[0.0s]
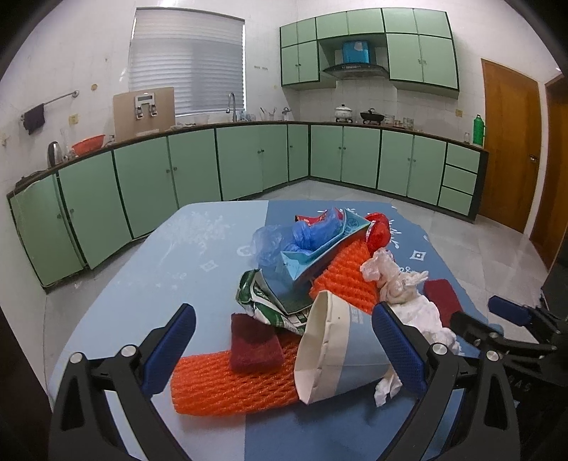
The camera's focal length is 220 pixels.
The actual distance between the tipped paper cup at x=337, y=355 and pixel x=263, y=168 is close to 2.18 m.
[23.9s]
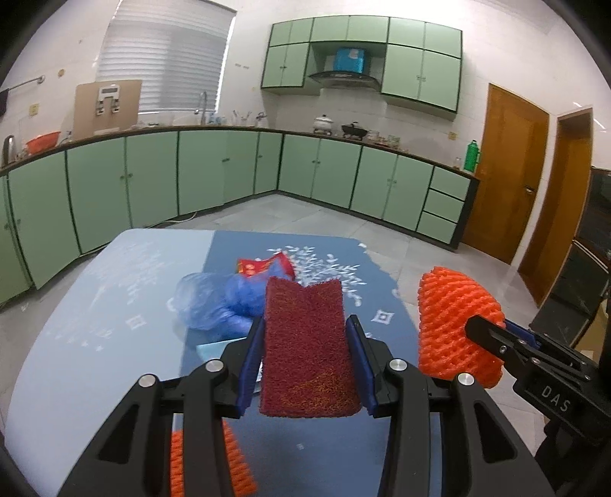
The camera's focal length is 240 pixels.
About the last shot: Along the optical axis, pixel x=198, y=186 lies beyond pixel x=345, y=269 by 1.29 m.
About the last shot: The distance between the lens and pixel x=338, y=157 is 2.21 m.
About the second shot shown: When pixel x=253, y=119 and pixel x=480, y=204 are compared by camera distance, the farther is pixel x=253, y=119.
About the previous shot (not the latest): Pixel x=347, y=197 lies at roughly 2.14 m from the camera.
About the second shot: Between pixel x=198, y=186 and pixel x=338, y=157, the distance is 1.38 m.
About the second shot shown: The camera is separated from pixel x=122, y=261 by 0.34 m.
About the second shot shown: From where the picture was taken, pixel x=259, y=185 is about 2.41 m away.
